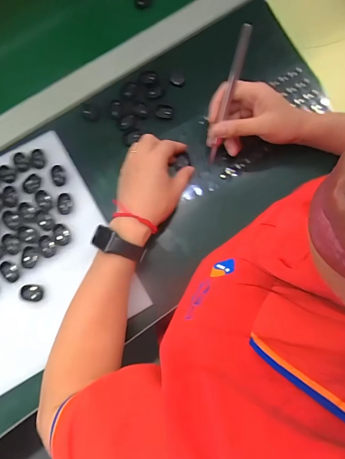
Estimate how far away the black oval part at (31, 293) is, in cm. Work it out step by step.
Endpoints: (19, 293), (44, 293)
Real size ≈ 2.9 cm
Size in pixels = 44 − 19 = 25 px
Focal length ≈ 310 px
Distance = focal length × real size / size in pixels = 310 × 2.9 / 25 = 36.0 cm
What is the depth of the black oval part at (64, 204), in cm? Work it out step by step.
Endpoints: (64, 193), (64, 215)
Real size ≈ 2.8 cm
Size in pixels = 215 − 193 = 22 px
Distance = focal length × real size / size in pixels = 310 × 2.8 / 22 = 39.5 cm
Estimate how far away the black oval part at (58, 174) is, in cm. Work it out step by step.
Endpoints: (58, 165), (58, 186)
Real size ≈ 2.7 cm
Size in pixels = 186 − 165 = 21 px
Distance = focal length × real size / size in pixels = 310 × 2.7 / 21 = 39.9 cm
